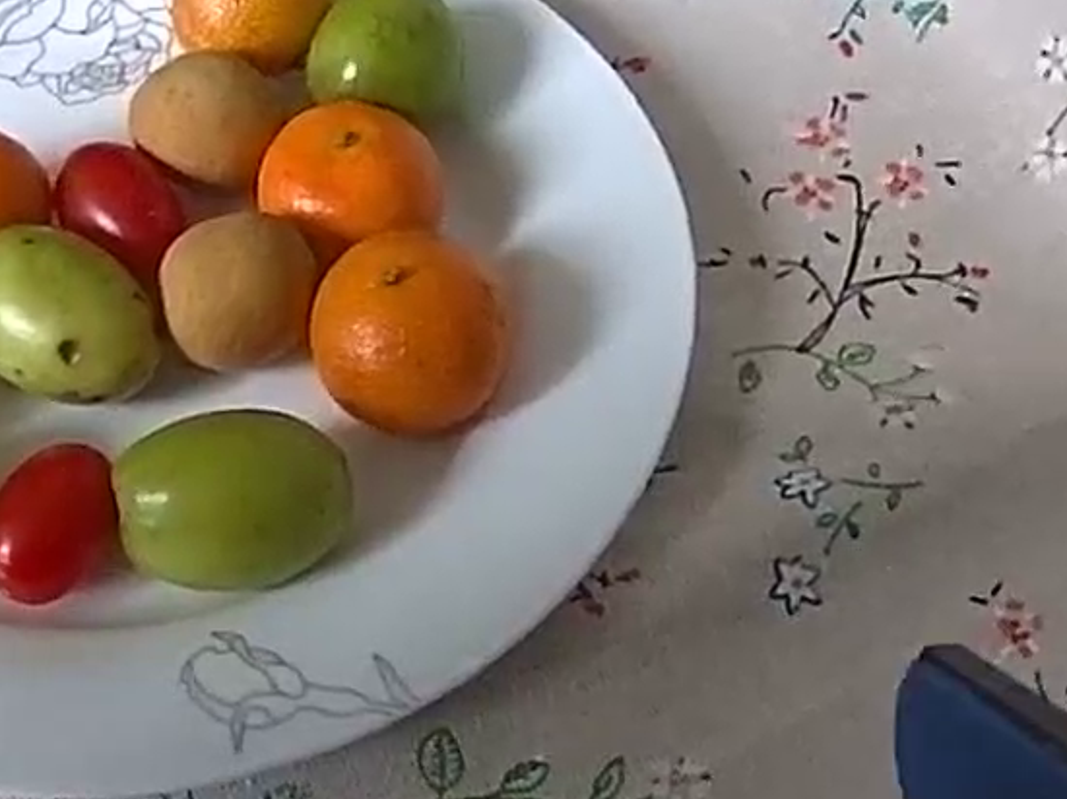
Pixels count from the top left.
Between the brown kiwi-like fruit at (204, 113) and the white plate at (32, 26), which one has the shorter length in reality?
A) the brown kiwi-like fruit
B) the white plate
A
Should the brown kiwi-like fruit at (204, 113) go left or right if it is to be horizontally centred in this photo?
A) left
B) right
B
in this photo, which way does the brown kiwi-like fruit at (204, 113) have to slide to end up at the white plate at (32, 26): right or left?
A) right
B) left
B
